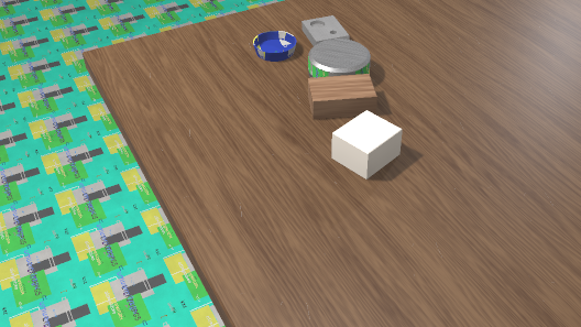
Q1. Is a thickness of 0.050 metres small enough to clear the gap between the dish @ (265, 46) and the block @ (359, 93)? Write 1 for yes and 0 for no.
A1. 1

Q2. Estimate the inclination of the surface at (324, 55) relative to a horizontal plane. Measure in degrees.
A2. 0

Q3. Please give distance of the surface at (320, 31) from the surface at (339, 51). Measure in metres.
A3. 0.093

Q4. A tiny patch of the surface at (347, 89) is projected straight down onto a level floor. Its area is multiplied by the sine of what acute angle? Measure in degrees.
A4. 90

